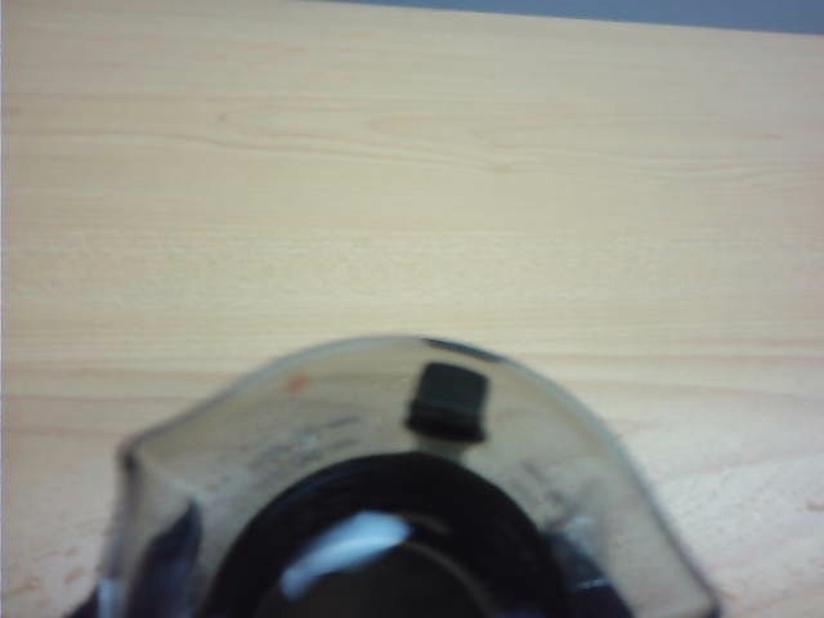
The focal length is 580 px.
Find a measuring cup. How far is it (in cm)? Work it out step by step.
Pixel: (412, 504)
Endpoints: (120, 477), (640, 477)
Apparent span = 640 - 120 = 520 px
Physical span ≈ 11.8 cm
Distance from the camera = focal length * physical span / apparent span = 580 * 11.8 / 520 = 13.2 cm
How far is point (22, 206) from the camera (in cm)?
19.3
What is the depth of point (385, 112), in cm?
27.8
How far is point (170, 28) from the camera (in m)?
0.328
